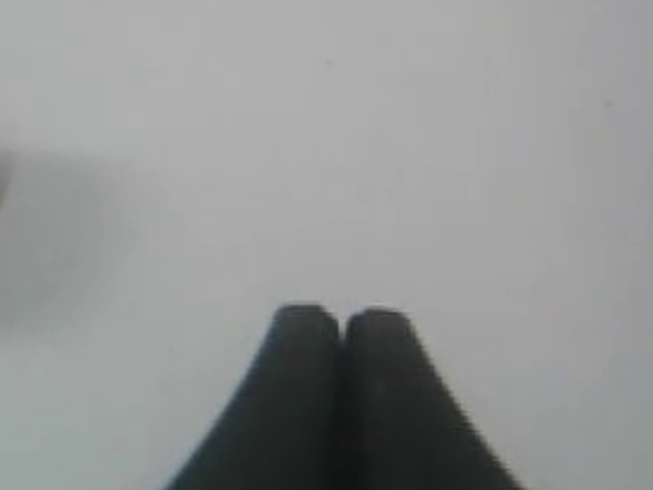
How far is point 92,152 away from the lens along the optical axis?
405 millimetres

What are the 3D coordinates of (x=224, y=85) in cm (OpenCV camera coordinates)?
(-3.8, -5.8, 43.3)

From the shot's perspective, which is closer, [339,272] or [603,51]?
[339,272]

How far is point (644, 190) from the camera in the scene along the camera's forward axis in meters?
0.393

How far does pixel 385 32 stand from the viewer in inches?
18.13

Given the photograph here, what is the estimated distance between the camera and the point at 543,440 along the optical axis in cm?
32.0

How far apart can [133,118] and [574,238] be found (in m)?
0.158

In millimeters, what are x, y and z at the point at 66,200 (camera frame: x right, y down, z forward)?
(-84, -15, 387)

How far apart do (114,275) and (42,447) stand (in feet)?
0.206

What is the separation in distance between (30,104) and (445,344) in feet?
0.588

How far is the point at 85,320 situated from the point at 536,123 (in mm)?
172

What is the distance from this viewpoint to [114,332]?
0.346m

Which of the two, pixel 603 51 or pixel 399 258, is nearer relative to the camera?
pixel 399 258

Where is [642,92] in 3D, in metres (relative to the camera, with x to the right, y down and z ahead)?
(0.117, -0.056, 0.433)

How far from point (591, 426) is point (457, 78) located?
160 millimetres

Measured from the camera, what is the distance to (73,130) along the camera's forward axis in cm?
41.3

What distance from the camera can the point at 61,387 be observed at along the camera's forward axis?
332mm

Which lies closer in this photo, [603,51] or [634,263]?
[634,263]

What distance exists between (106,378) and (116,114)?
0.394 ft

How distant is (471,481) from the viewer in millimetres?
84

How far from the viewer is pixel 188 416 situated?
0.325 metres
